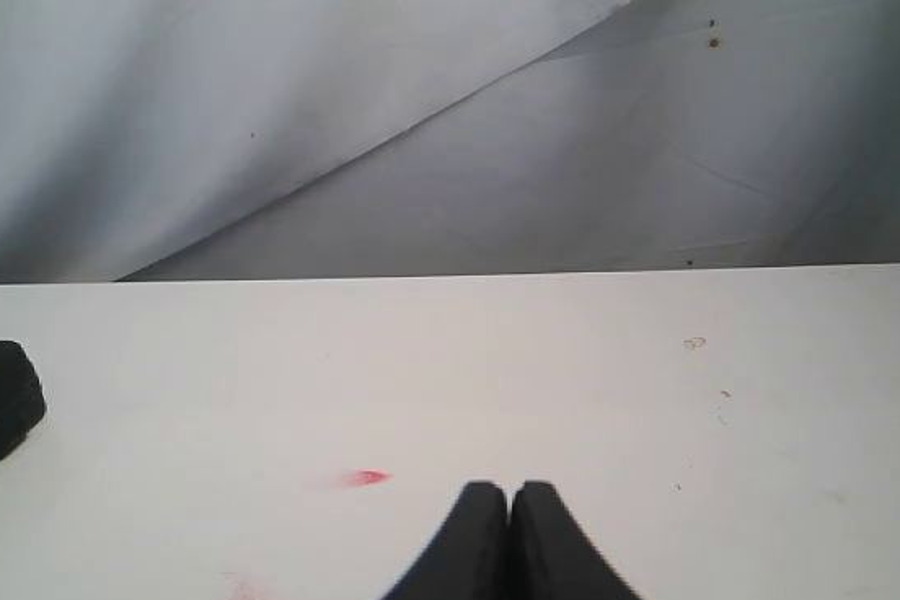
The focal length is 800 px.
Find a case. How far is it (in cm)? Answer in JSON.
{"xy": [2, 405], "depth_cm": 47.7}
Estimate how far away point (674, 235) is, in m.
0.985
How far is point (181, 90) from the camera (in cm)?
93.4
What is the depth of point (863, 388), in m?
0.498
